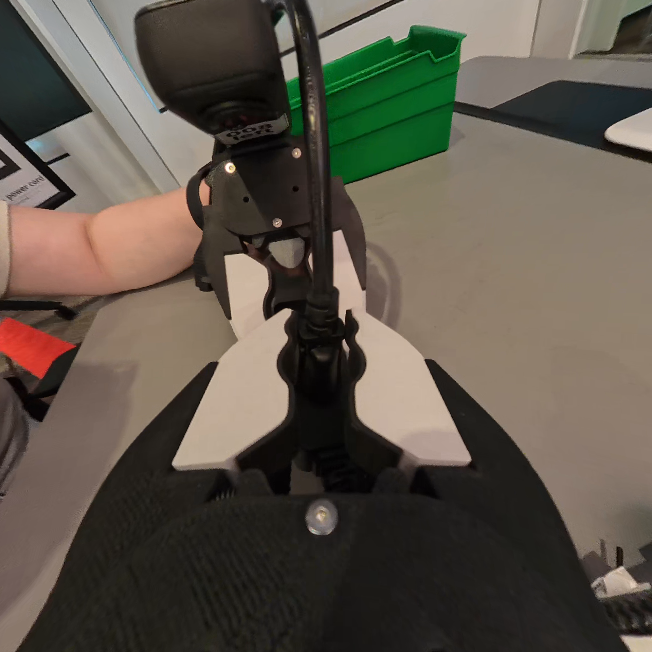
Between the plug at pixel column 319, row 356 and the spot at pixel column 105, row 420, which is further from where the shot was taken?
That's the spot at pixel column 105, row 420.
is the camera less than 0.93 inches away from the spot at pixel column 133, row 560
no
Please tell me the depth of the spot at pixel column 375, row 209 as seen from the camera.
It's roughly 12.4 inches from the lens.
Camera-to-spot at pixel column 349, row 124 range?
It's 12.5 inches away.
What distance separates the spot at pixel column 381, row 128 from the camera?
Around 12.7 inches.
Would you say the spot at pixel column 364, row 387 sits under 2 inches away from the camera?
no
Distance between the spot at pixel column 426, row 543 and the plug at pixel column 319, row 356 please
Approximately 3.2 inches.
